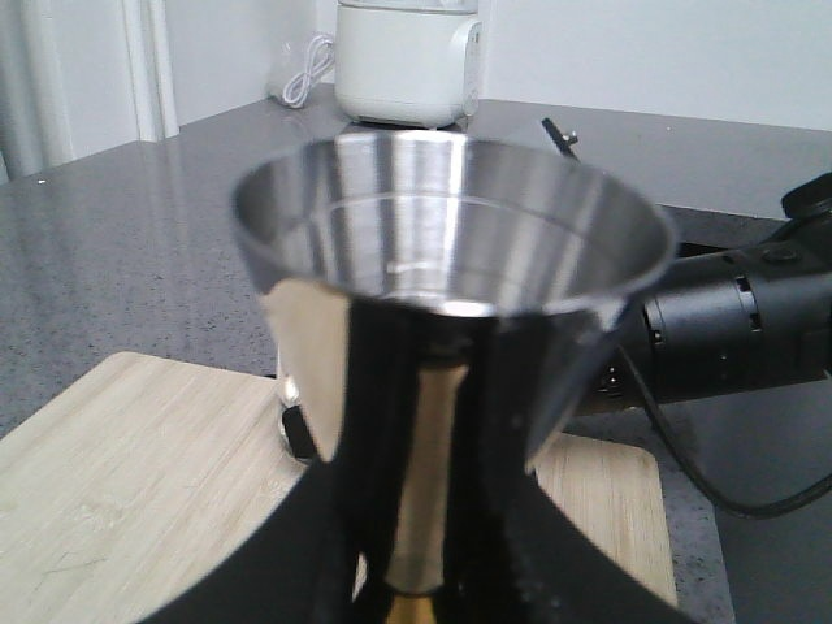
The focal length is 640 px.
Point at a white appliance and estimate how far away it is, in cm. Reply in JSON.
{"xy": [406, 52], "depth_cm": 91.0}
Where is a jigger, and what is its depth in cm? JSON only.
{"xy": [449, 280], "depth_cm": 11.8}
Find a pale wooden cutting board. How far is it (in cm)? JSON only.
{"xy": [143, 475], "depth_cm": 26.1}
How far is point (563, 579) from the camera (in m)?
0.06
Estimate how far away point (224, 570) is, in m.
0.06
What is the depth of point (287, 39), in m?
1.16
